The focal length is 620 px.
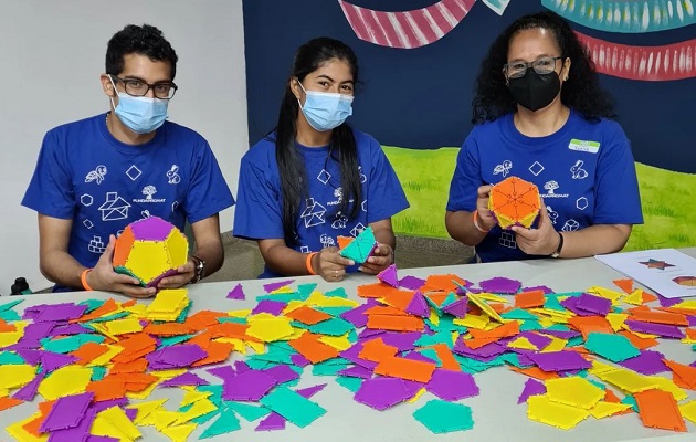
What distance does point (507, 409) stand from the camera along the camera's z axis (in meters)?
1.05

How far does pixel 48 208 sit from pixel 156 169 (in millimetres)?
339

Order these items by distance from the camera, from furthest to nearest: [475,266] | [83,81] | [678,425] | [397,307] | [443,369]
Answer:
[83,81], [475,266], [397,307], [443,369], [678,425]

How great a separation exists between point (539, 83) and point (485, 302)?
31.9 inches

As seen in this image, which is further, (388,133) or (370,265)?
(388,133)

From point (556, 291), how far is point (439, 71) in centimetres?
219

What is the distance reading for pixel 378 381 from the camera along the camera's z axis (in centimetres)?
114

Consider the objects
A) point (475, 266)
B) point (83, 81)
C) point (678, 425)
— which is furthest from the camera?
point (83, 81)

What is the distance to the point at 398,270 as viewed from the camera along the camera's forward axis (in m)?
1.75

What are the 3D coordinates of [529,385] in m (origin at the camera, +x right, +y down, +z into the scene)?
(0.33, 0.30, 1.12)

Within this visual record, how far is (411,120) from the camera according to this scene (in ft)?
12.0

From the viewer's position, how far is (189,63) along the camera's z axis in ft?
12.5

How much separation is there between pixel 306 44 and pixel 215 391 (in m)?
1.24

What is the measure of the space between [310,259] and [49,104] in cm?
195

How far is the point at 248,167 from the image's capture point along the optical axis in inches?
78.5

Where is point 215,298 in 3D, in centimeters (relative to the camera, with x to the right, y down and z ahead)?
(-33, 20, 156)

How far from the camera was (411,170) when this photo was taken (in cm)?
369

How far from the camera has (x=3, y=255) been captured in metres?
2.88

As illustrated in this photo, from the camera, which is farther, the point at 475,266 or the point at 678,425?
the point at 475,266

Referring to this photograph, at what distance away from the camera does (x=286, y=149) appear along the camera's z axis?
6.46ft

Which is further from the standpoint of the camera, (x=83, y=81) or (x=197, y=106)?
(x=197, y=106)

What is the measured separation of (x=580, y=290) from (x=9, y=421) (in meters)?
1.29

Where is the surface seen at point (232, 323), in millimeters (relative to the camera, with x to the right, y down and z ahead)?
(-260, 230, 1388)
